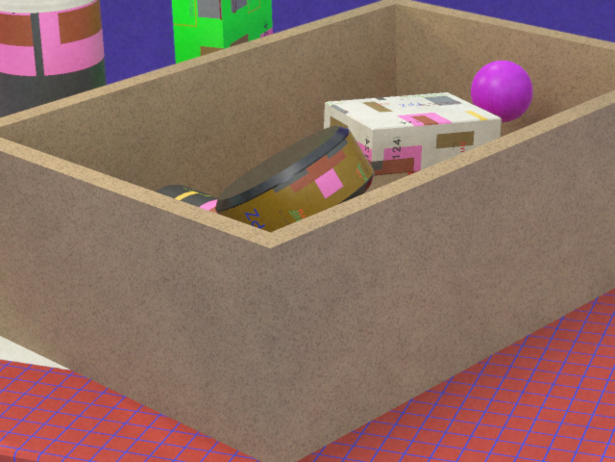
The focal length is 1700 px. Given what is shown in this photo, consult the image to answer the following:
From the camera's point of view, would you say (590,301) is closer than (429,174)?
No

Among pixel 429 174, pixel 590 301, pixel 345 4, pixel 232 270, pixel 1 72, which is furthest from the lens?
pixel 345 4

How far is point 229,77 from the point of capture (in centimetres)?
109.8

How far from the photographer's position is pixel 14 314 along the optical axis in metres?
0.978

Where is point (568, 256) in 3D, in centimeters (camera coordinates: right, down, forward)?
(15.2, 1.5, 98.5)

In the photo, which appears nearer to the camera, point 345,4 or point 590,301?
point 590,301

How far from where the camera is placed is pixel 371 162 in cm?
97.5

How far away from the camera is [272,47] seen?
112.0 cm

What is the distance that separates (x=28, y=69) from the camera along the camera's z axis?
1106mm

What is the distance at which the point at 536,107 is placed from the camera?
113.6 cm

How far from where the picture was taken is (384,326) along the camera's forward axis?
0.877 m

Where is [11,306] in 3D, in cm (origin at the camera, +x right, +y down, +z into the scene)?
(-17.1, 4.3, 97.8)

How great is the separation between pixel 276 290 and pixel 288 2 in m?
3.450

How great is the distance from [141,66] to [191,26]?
8.512 ft

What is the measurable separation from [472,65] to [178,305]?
38.2 cm

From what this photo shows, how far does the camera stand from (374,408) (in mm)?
887

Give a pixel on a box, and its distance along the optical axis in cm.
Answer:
(412, 129), 98.0 cm

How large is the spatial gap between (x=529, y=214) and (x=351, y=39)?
10.84 inches
